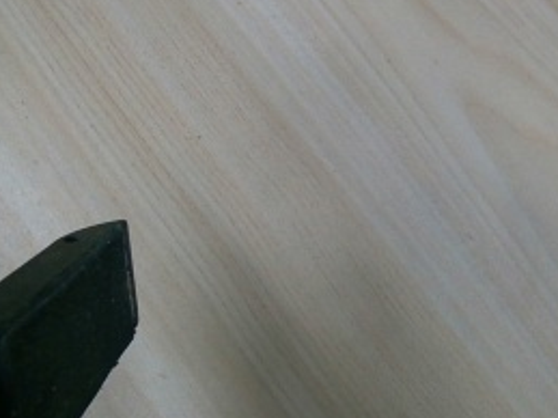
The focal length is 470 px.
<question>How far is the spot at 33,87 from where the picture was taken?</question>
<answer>15 cm</answer>
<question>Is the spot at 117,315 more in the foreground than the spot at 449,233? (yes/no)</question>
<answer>yes</answer>
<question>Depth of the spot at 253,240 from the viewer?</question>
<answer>14 cm</answer>
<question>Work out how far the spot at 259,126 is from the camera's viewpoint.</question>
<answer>15 cm</answer>
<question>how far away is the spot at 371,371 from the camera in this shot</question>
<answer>14 cm</answer>
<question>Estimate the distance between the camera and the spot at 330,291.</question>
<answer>14 cm</answer>
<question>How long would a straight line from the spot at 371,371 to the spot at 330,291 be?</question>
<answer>3 cm</answer>
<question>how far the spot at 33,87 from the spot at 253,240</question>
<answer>8 cm</answer>
